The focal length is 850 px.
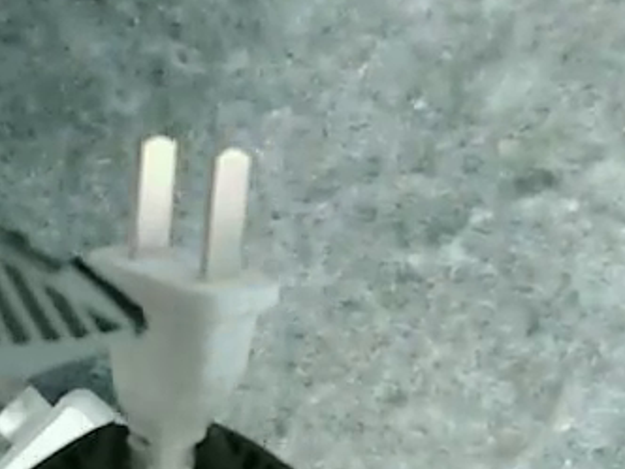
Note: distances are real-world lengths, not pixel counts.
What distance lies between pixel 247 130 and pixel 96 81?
3.6 cm

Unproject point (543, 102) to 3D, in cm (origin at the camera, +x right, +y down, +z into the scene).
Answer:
(5.4, -3.1, 21.0)

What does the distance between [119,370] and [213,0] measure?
11.4 cm

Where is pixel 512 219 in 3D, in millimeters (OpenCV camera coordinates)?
(47, -3, 207)

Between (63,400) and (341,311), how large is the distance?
0.07 meters

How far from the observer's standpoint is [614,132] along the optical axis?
0.700ft

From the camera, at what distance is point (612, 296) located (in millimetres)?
211

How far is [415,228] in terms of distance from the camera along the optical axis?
0.662 feet

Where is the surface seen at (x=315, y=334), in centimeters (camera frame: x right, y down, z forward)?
(0.1, 2.3, 19.7)

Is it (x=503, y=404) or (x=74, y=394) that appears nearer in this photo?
(x=74, y=394)

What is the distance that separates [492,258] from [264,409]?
6.4 centimetres

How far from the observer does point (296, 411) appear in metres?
0.20

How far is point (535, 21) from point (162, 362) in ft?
0.48

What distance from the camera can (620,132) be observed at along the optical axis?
0.701 ft

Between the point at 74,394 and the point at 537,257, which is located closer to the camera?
the point at 74,394

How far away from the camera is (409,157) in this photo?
0.665 feet

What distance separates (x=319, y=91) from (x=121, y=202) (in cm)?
5.2

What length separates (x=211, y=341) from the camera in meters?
0.10

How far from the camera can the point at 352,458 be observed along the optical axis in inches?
7.76

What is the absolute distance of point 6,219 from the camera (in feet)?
0.61
